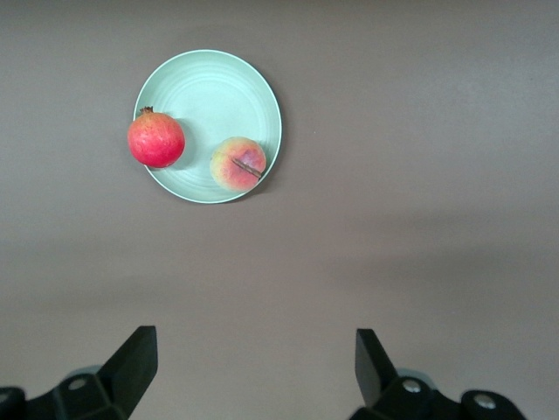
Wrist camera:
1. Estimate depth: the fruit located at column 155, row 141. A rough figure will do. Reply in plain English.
Maybe 47 centimeters.
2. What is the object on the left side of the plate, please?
A pomegranate.
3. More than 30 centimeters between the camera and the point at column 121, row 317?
yes
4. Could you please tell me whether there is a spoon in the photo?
No, there is no spoon in the photo.
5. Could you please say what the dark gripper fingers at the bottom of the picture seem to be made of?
They seem to be made of black plastic or metal.
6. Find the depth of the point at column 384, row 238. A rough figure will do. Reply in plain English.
The depth is 55 centimeters.
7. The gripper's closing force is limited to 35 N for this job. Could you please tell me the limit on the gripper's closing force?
35 N.
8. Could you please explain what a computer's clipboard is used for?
It temporarily holds copied or cut data so that it can be pasted elsewhere.
